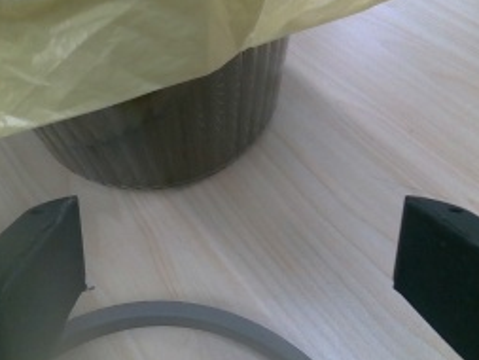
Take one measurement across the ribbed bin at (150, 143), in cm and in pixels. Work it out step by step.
Actual size ≈ 13.1 cm
Opposite edges: (73, 170), (277, 93)
Size in the image = sqrt((277 - 73)^2 + (170 - 93)^2) = 218 px
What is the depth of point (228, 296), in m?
0.214
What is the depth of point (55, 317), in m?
0.085
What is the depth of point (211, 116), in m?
0.213
